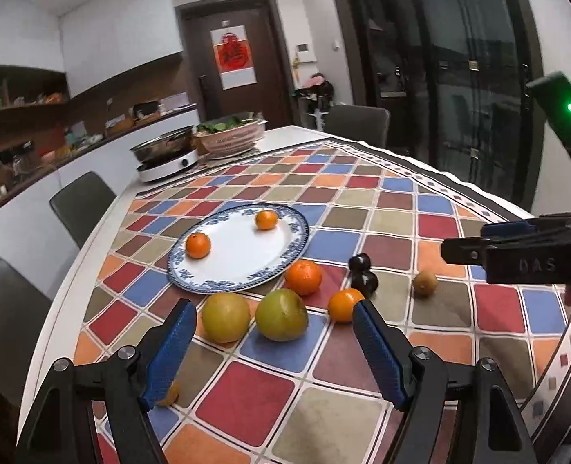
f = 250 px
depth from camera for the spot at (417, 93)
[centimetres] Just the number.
131.1
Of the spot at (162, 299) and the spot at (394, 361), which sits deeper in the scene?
spot at (162, 299)
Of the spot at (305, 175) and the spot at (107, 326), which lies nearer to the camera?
spot at (107, 326)
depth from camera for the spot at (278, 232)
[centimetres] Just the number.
38.2
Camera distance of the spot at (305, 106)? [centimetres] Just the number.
221.7
